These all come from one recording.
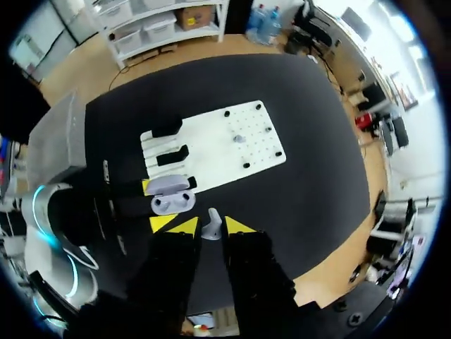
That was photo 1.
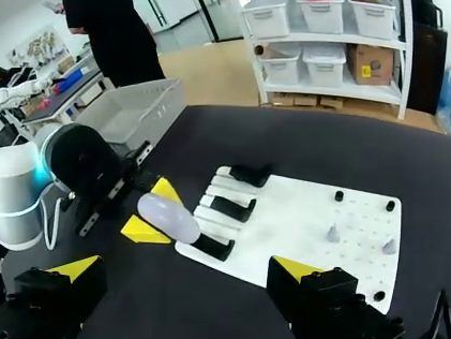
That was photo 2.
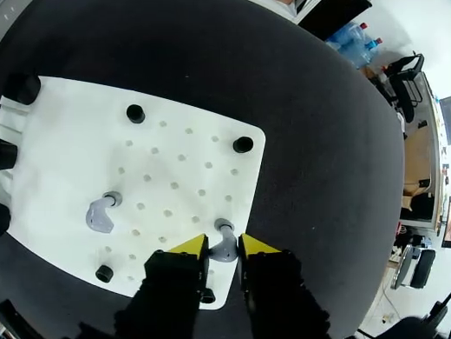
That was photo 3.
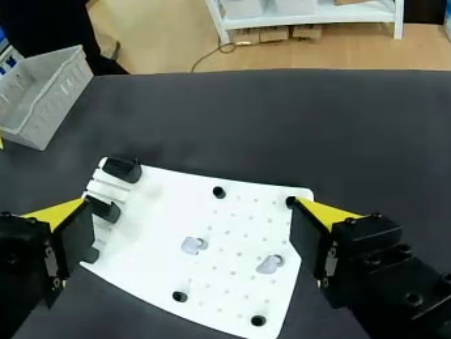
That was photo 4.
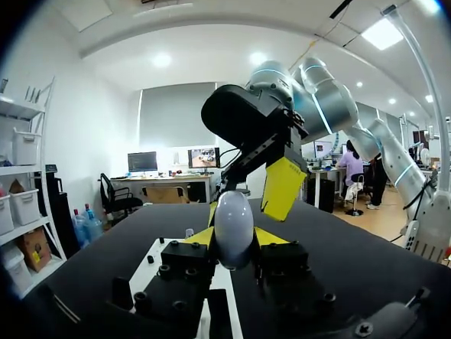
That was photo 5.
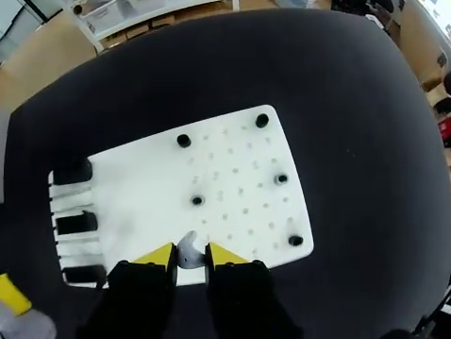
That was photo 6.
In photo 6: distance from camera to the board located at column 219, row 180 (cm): 18.8
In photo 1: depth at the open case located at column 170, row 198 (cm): 15.5
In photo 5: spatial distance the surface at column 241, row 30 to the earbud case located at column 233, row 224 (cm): 211.6
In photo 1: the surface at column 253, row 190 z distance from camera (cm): 30.4
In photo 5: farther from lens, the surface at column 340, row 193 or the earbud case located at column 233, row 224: surface at column 340, row 193
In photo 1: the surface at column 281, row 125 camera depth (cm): 33.2
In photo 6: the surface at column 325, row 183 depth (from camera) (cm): 19.1
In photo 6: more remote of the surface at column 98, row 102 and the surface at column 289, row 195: surface at column 98, row 102
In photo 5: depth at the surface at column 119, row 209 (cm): 187.6
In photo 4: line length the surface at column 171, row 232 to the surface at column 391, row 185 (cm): 24.0
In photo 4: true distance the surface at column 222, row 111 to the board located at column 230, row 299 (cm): 24.4
